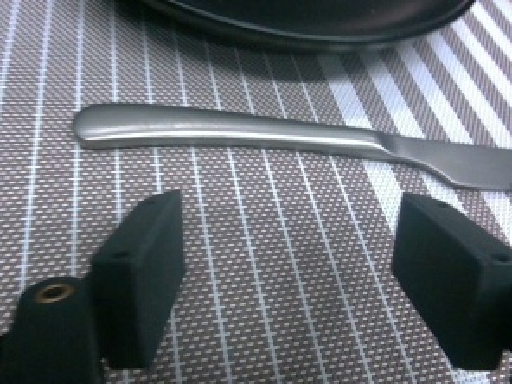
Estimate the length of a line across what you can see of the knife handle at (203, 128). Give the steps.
True size ≈ 10.8 cm
Edge pixels: (73, 124), (374, 135)
Apparent size = √((374 - 73)² + (135 - 124)²) = 301 px
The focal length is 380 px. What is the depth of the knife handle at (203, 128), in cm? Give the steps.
Distance from the camera = focal length · true size / apparent size = 380 · 10.8 / 301 = 13.6 cm
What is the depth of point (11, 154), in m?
0.120
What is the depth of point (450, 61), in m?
0.191
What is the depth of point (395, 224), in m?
0.132
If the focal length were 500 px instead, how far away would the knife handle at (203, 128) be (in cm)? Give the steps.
Distance from the camera = focal length · true size / apparent size = 500 · 10.8 / 301 = 17.9 cm
